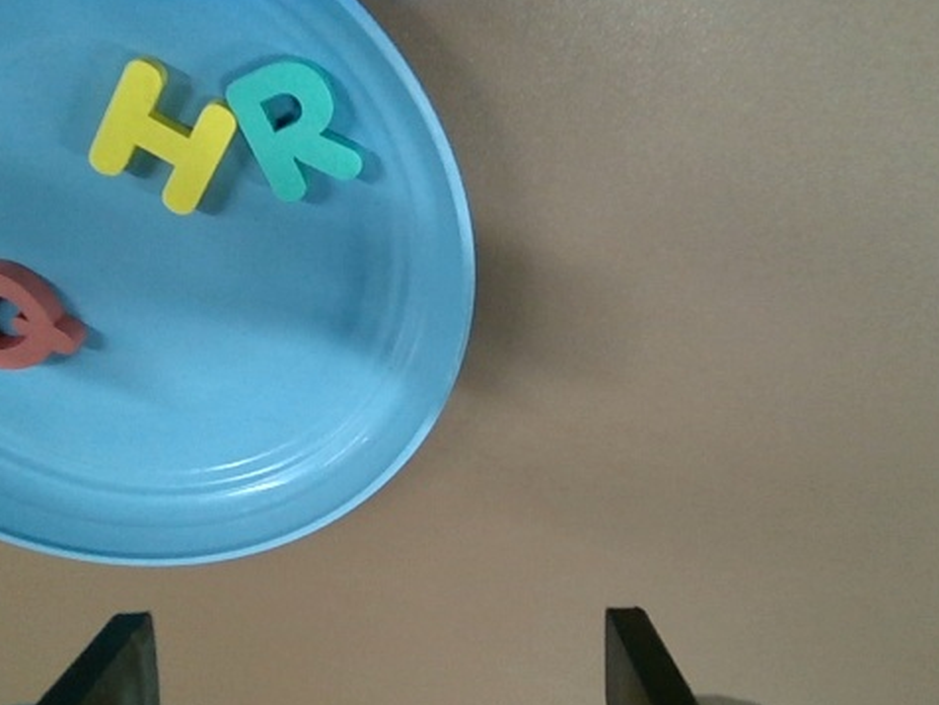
Without moving the blue plate @ [267, 362], would the gripper need to be moved left to get in line with it? (yes/no)
Answer: Yes.
The yellow letter @ [133, 125] right or left of gripper?
Answer: Left.
If the gripper moves 7 cm forward, will its fingertips overshoot the yellow letter @ [133, 125]? (yes/no)
Answer: Yes.
What's the vertical direction in the image for the gripper to retreat from the blue plate @ [267, 362]?
Answer: Down.
Looking at this image, if the gripper moves 20 cm forward, will the fingertips travel beyond the blue plate @ [267, 362]? (yes/no)
Answer: Yes.
With the yellow letter @ [133, 125] as the fixed target, is the blue plate @ [267, 362] moved down or up in the image?
Answer: Up.
